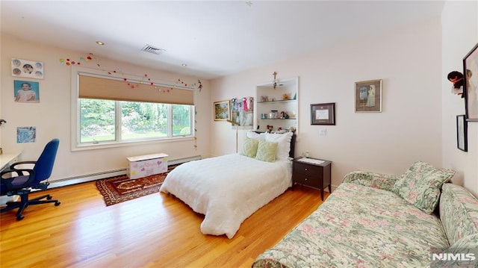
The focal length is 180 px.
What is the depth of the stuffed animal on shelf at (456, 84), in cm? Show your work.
Edges: (458, 71), (461, 97)
True span ≈ 21.9 cm
Span in the image = √((461 − 458)² + (97 − 71)²) = 26 px
Depth = focal length × true span ÷ span in the image = 180 × 21.9 ÷ 26 = 151.6 cm
